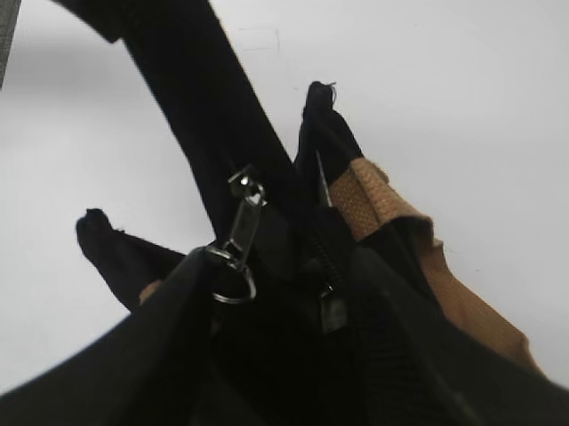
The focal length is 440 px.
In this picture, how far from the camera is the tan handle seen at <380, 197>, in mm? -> Close to 138 mm.
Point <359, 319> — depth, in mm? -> That's 109 mm.
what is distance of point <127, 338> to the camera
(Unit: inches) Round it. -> Roughly 3 in from the viewpoint.
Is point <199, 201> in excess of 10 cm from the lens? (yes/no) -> yes
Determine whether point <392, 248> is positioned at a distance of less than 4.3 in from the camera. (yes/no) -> no
